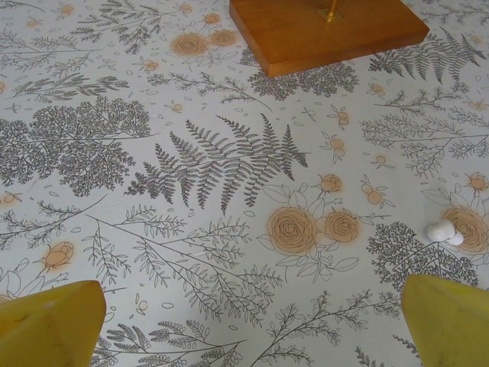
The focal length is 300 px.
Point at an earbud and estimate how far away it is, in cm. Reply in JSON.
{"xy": [442, 231], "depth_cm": 23.2}
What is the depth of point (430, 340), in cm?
8.1
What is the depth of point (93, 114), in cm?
28.0
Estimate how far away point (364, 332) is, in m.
0.205
